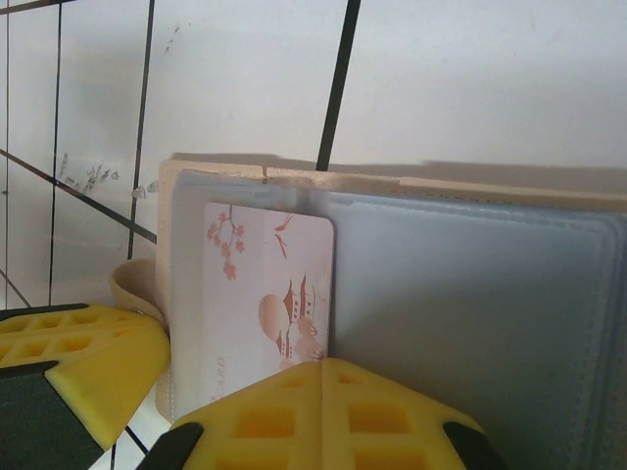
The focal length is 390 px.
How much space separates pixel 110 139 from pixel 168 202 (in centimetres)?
6.3

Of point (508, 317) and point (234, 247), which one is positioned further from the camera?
point (234, 247)

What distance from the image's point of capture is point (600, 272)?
0.199 ft

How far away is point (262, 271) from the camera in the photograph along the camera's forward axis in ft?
0.36

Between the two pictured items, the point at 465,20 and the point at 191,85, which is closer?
the point at 465,20

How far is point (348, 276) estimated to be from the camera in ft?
0.30

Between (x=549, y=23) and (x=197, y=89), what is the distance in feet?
0.35

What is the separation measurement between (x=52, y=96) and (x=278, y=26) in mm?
185

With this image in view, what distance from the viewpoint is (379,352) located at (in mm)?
87

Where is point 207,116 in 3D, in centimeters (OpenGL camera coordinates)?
(-3.7, 4.2, -13.3)

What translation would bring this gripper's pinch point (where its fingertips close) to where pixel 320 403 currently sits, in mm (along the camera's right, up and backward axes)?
(-1, 5, 24)

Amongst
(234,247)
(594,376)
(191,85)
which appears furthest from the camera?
(191,85)

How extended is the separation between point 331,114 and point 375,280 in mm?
45

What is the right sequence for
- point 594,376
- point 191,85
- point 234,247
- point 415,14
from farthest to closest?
1. point 191,85
2. point 234,247
3. point 415,14
4. point 594,376

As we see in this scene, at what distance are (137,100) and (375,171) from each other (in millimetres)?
121

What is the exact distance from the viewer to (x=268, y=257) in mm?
108

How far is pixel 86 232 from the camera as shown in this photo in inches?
8.07

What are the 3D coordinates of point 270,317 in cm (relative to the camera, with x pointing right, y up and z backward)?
(-1.2, -2.2, -10.8)

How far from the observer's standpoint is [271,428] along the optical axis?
71 millimetres

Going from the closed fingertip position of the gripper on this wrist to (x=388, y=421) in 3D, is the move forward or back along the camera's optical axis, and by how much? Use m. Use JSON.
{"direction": "back", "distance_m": 0.022}

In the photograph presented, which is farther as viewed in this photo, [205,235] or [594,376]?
[205,235]

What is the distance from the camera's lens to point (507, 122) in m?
0.07

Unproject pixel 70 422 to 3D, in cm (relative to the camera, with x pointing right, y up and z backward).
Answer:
(-7.7, -5.8, -12.1)

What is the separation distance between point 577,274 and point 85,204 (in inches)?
8.56

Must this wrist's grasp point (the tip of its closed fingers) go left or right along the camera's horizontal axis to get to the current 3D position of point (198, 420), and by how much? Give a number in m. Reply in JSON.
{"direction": "left", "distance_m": 0.021}

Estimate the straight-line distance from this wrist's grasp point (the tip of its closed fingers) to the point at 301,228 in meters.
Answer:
0.04

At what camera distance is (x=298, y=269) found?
10.1 centimetres
